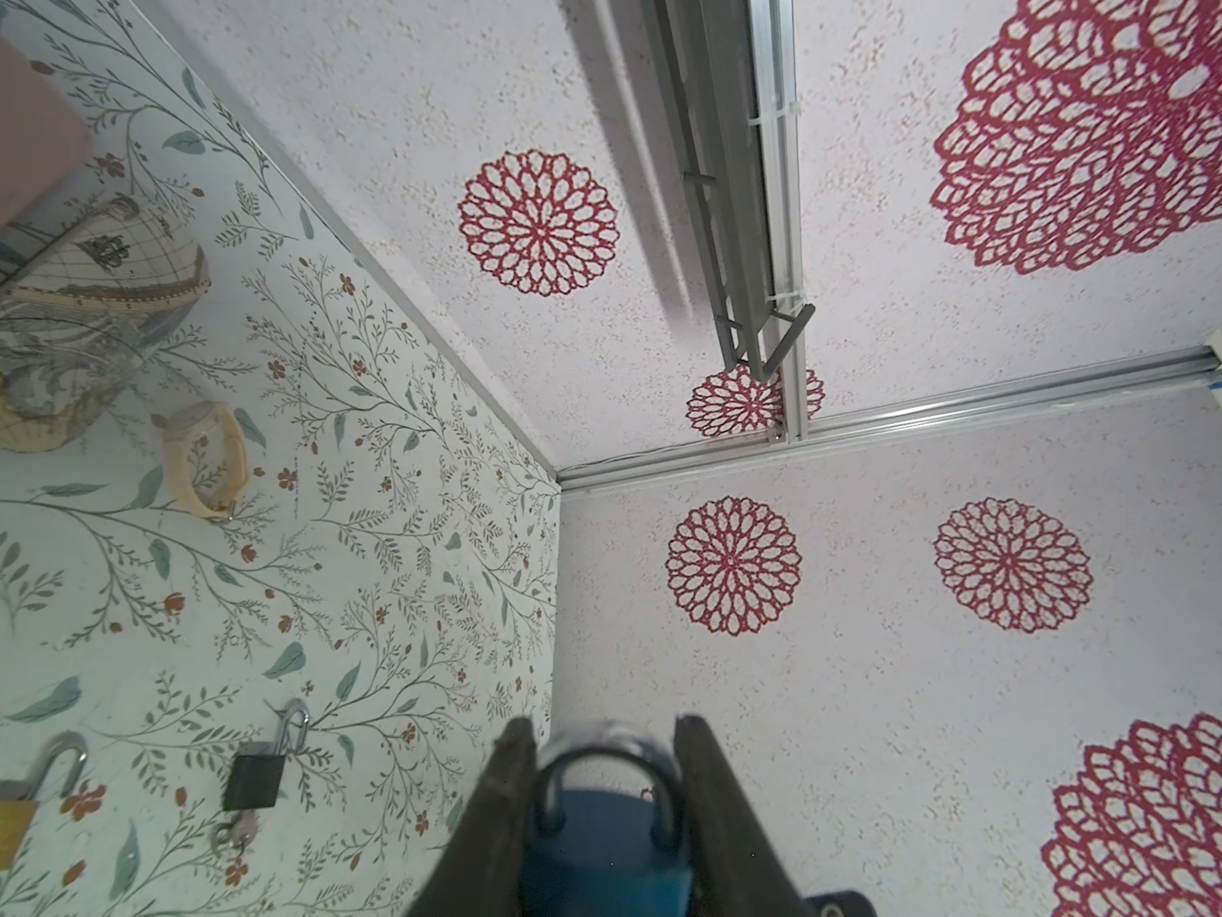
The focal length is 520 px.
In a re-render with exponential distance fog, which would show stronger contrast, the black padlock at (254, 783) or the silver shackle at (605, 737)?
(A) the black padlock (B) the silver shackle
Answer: (B) the silver shackle
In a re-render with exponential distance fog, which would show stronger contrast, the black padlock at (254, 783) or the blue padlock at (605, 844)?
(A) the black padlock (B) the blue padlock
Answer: (B) the blue padlock
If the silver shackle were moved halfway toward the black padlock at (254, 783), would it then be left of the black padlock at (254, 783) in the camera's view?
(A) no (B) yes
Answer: (A) no
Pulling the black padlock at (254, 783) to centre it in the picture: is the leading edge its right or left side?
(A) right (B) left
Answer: (A) right
